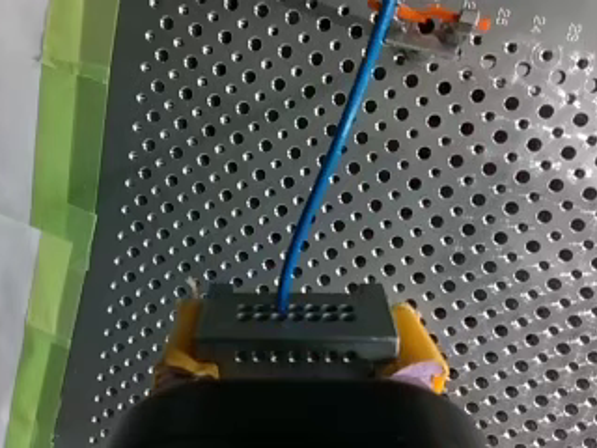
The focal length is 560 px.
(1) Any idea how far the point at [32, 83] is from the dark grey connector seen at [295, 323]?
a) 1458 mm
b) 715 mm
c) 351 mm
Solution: c) 351 mm
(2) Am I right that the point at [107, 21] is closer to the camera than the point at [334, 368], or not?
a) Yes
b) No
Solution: b) No
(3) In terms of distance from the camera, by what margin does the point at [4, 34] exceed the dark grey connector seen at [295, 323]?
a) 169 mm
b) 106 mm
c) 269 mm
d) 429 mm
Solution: c) 269 mm
